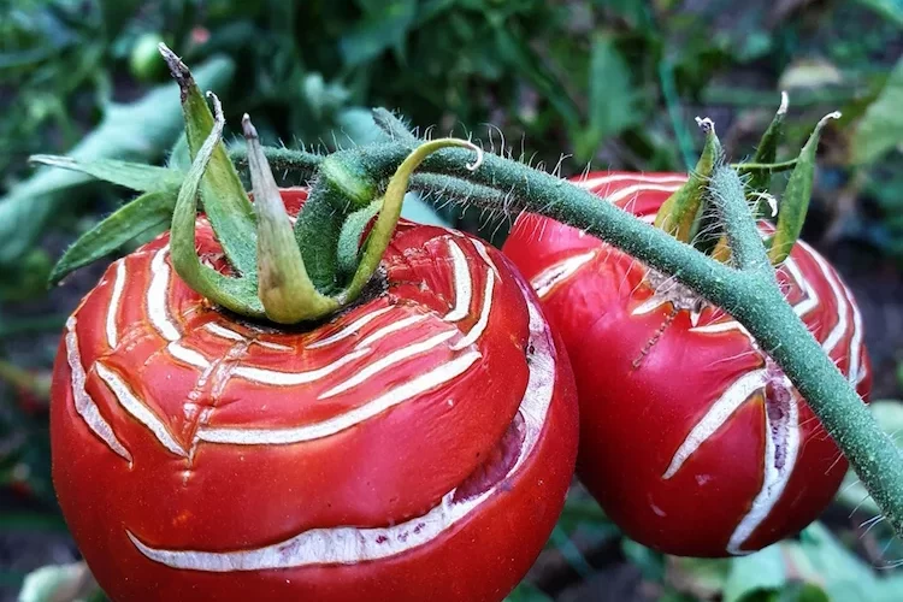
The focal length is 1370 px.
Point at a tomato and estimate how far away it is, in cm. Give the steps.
Pixel: (688, 385)
Edges: (536, 216), (792, 530)
Span in pixels = √((792 - 536)² + (530 - 216)²) = 405 px
Physical span ≈ 6.4 cm
Depth = focal length × physical span / span in pixels = 1370 × 6.4 / 405 = 21.6 cm
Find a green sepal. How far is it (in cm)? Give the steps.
Pixel: (216, 175)
Edges: (163, 45), (254, 276)
Span in pixels = √((254 - 163)² + (276 - 45)²) = 248 px
Physical span ≈ 3.7 cm
Depth = focal length × physical span / span in pixels = 1370 × 3.7 / 248 = 20.4 cm
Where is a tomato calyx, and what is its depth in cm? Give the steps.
Pixel: (756, 189)
Edges: (665, 230), (838, 117)
Span in pixels = √((838 - 665)² + (230 - 117)²) = 207 px
Physical span ≈ 3.3 cm
Depth = focal length × physical span / span in pixels = 1370 × 3.3 / 207 = 21.8 cm
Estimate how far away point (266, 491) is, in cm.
18.0
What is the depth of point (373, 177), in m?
0.198
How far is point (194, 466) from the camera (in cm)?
18.2
